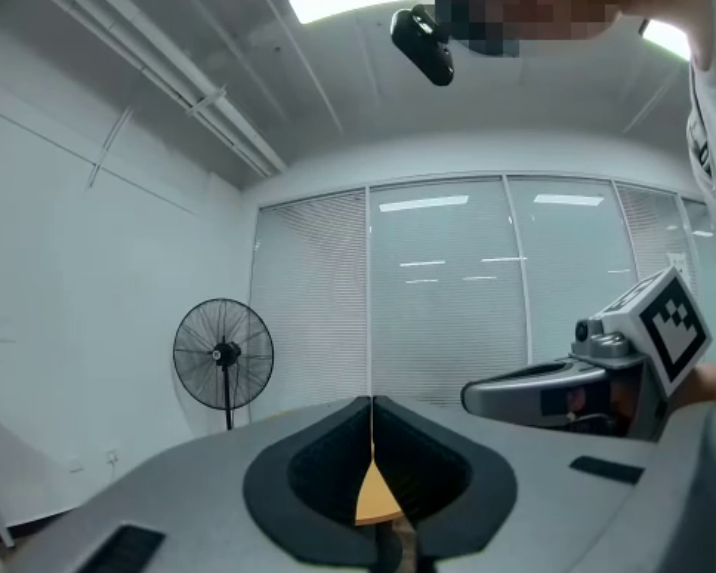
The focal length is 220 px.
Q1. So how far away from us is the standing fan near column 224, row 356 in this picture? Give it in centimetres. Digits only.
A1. 149.1

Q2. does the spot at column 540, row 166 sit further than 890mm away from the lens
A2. yes

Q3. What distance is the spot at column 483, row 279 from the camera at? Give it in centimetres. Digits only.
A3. 146.3

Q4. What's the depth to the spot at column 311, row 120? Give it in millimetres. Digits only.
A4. 2118

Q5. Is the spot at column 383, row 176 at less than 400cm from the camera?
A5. yes

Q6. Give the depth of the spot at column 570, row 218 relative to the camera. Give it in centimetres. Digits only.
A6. 132.4

